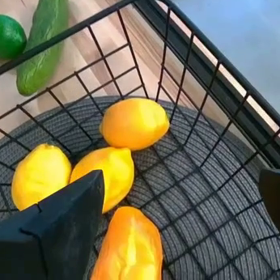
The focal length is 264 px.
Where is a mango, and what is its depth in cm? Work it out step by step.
Location: (130, 243)
Endpoints: (102, 243), (161, 243)
Size in the image = 161 - 102 = 59 px
Physical size ≈ 4.7 cm
Depth = focal length * physical size / size in the image = 264 * 4.7 / 59 = 21.0 cm
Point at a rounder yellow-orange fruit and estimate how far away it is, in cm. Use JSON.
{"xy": [133, 121], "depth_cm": 24.6}
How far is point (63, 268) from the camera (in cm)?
6.9
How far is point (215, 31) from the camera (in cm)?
144.6
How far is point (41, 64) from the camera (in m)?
0.305
